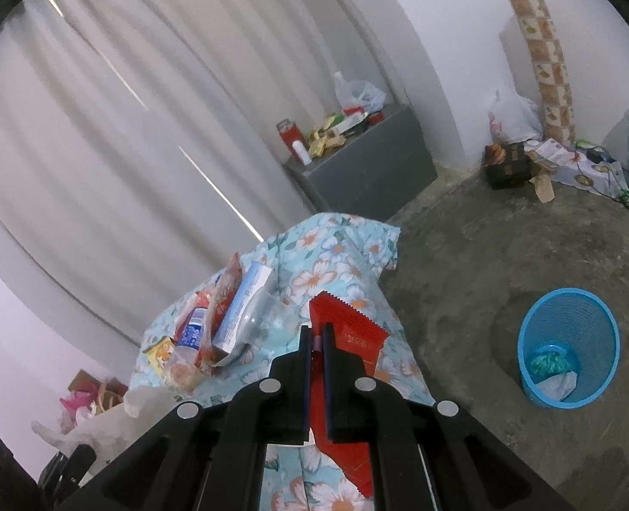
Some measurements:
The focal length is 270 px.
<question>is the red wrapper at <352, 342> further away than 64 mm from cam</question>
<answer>yes</answer>
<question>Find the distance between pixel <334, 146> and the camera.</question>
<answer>Depth: 968 mm.</answer>
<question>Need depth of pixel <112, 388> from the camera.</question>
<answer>Approximately 1009 mm.</answer>
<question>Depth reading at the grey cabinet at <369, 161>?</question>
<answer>Close to 986 mm.</answer>
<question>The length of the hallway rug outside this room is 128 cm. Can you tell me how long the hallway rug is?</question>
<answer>The hallway rug is 128 cm long.</answer>
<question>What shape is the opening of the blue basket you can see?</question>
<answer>The opening of the blue basket is round.</answer>
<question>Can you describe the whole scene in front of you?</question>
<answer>I'm looking down at a room with a dark grey floor, pale curtains and a surface covered in a light blue floral cloth, which holds a red packet and some bagged items. A blue basket with some litter in it stands on the floor to the right, and a grey cabinet with assorted items on top is near the curtains. More bags and clutter lie by the wall in the background, and my dark gripper is at the bottom of the view.</answer>
